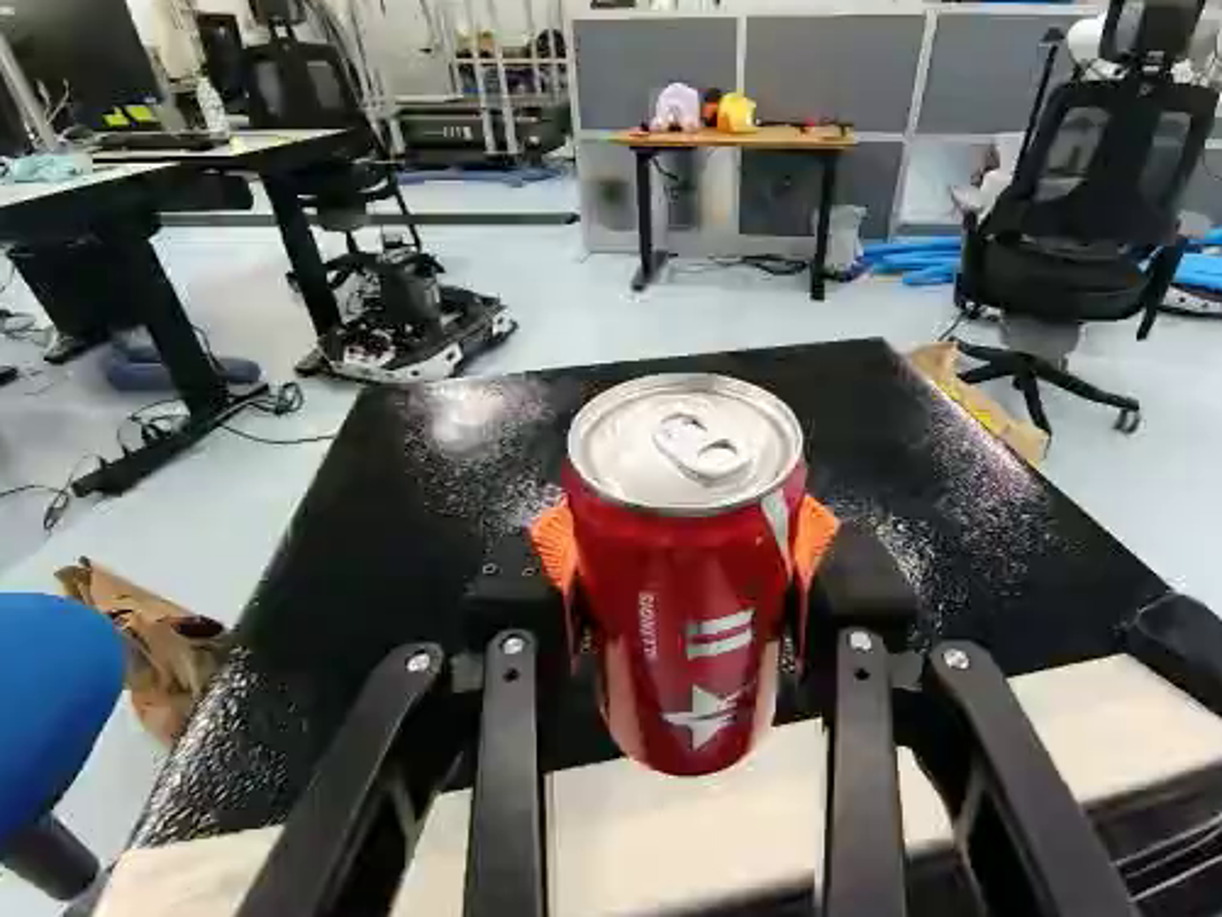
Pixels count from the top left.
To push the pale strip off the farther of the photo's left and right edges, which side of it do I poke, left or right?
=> right
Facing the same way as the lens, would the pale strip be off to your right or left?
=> right
